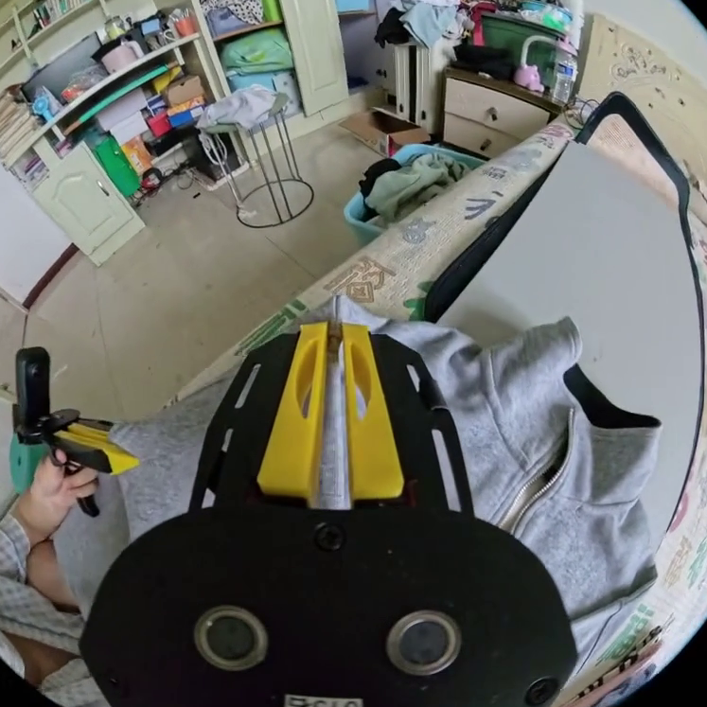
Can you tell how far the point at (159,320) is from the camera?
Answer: Around 37.8 inches.
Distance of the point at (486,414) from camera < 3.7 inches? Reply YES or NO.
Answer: NO.
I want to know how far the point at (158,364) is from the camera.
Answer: Roughly 34.8 inches.
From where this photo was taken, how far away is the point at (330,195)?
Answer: Roughly 45.0 inches from the viewpoint.
